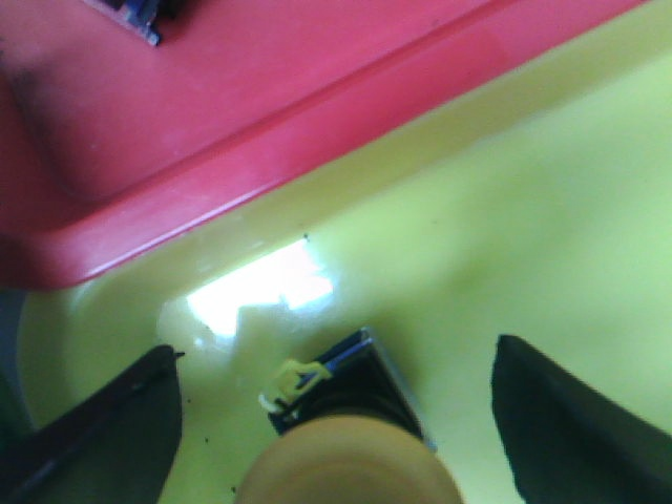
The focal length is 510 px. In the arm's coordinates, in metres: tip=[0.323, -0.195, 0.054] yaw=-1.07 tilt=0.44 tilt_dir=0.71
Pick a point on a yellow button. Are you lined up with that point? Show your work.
Yellow button: at (347, 457)
Where the gripper would land: (342, 381)
Offset right in the image ≈ 0.005 m
Offset up in the image ≈ -0.004 m
Image right, in the arm's axes = (cos(yaw), sin(yaw)) = (cos(-1.07), sin(-1.07)) = (0.480, -0.877)
Image up, in the arm's axes = (-sin(yaw), cos(yaw)) = (0.877, 0.480)
Move = offset right × image right + offset up × image up = 0.005 × (0.480, -0.877) + (-0.004) × (0.877, 0.480) = (-0.001, -0.006) m
Target = tip + move = (0.323, -0.195) + (-0.001, -0.006) = (0.322, -0.201) m
Length of the move = √((-0.001)² + (-0.006)²) = 0.006 m
Lined up (within 0.02 m)? 0.006 < 0.02, so yes
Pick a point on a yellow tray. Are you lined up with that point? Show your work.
Yellow tray: at (504, 242)
Where the gripper would land: (342, 381)
Offset right in the image ≈ 0.046 m
Offset up in the image ≈ 0.033 m
Image right, in the arm's axes = (cos(yaw), sin(yaw)) = (cos(-1.07), sin(-1.07)) = (0.480, -0.877)
Image up, in the arm's axes = (-sin(yaw), cos(yaw)) = (0.877, 0.480)
Move = offset right × image right + offset up × image up = 0.046 × (0.480, -0.877) + 0.033 × (0.877, 0.480) = (0.051, -0.025) m
Target = tip + move = (0.323, -0.195) + (0.051, -0.025) = (0.374, -0.220) m
Length of the move = √(0.051² + (-0.025)²) = 0.057 m
Lined up (within 0.02 m)? 0.057 ≥ 0.02, so no
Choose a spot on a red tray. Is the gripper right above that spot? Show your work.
Red tray: at (211, 117)
Where the gripper would land: (342, 381)
Offset right in the image ≈ -0.039 m
Offset up in the image ≈ 0.073 m
Image right, in the arm's axes = (cos(yaw), sin(yaw)) = (cos(-1.07), sin(-1.07)) = (0.480, -0.877)
Image up, in the arm's axes = (-sin(yaw), cos(yaw)) = (0.877, 0.480)
Move = offset right × image right + offset up × image up = -0.039 × (0.480, -0.877) + 0.073 × (0.877, 0.480) = (0.045, 0.069) m
Target = tip + move = (0.323, -0.195) + (0.045, 0.069) = (0.368, -0.126) m
Length of the move = √(0.045² + 0.069²) = 0.082 m
Lined up (within 0.02 m)? 0.082 ≥ 0.02, so no
